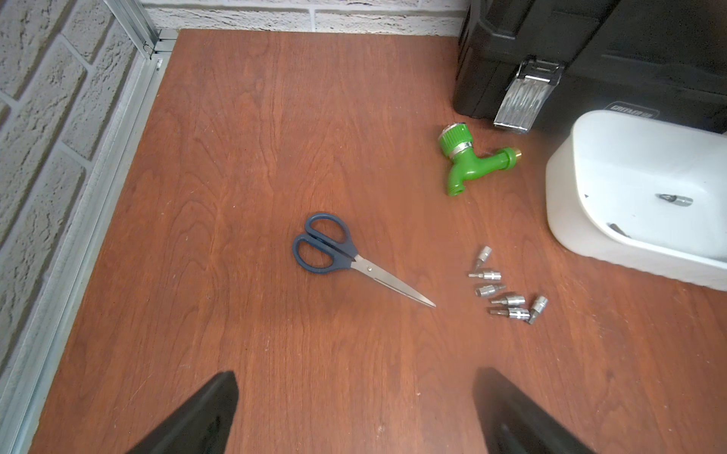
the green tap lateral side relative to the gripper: right
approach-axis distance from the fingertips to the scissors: 18.5 cm
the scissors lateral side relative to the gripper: left
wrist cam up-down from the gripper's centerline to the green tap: up 1.3 cm
